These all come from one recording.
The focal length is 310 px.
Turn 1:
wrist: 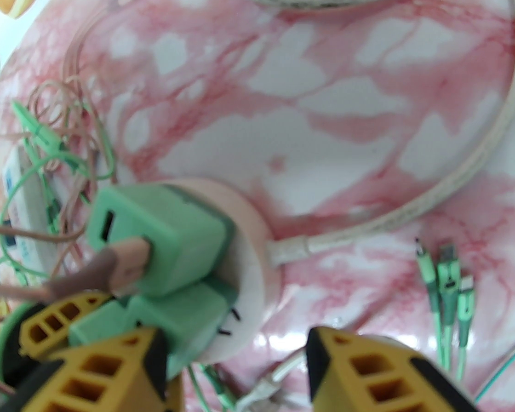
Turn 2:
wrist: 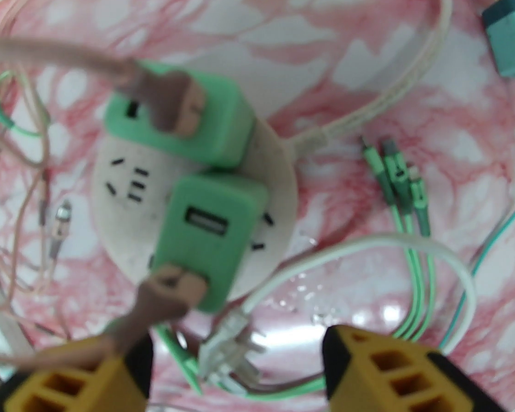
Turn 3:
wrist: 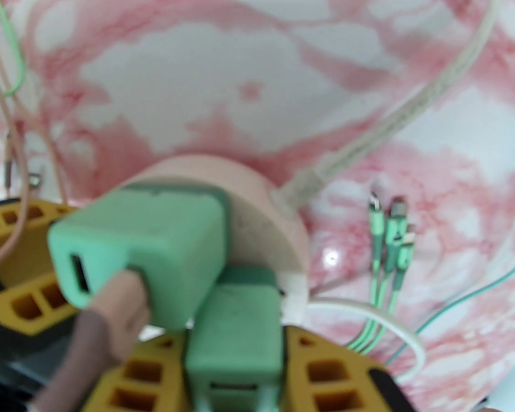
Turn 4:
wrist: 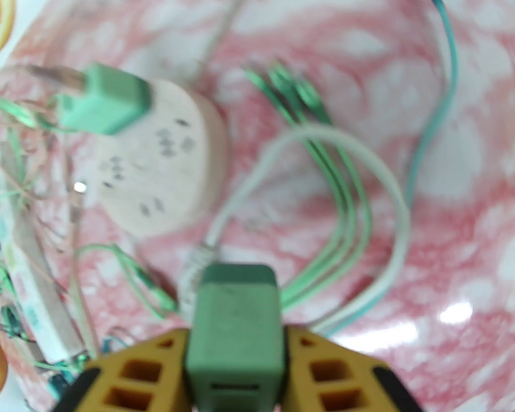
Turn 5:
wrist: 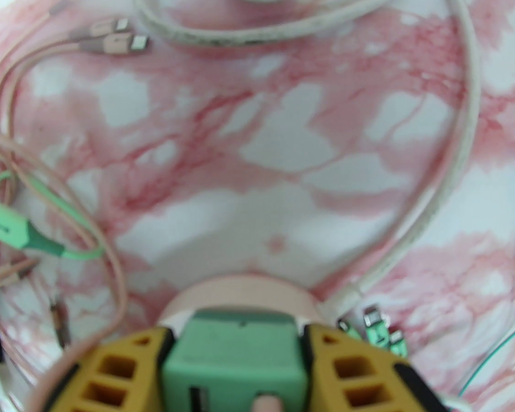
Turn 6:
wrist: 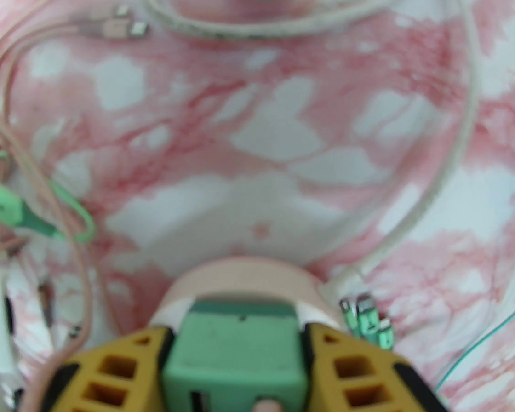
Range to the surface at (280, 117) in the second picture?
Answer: around 15.0 cm
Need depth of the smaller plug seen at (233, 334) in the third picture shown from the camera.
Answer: around 7.5 cm
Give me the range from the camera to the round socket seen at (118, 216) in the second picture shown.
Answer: around 13.7 cm
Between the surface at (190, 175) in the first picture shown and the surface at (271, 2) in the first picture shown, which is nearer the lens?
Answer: the surface at (271, 2) in the first picture shown
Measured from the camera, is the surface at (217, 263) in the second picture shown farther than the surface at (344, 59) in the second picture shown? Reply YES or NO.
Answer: NO
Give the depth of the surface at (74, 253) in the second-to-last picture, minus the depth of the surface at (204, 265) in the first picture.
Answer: 2.9 cm
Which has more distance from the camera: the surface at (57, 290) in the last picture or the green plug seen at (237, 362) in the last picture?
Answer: the surface at (57, 290) in the last picture
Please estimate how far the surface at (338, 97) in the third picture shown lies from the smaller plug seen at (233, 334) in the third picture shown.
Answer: around 9.8 cm
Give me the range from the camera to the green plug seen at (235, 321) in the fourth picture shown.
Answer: around 7.9 cm
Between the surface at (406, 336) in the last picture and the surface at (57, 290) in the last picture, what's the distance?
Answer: around 22.0 cm
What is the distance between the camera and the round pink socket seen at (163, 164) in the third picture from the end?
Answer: around 17.3 cm
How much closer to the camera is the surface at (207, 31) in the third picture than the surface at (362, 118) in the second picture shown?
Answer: 3.7 cm
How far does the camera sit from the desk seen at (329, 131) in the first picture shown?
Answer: around 13.3 cm
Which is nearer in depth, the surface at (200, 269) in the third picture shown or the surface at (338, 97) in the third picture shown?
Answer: the surface at (200, 269) in the third picture shown
